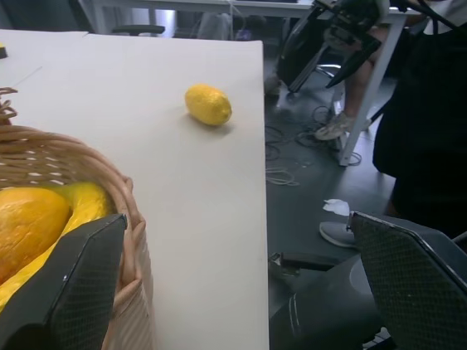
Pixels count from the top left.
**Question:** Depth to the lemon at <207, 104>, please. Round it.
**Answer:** 40 cm

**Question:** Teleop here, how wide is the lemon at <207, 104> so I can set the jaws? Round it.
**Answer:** 4 cm

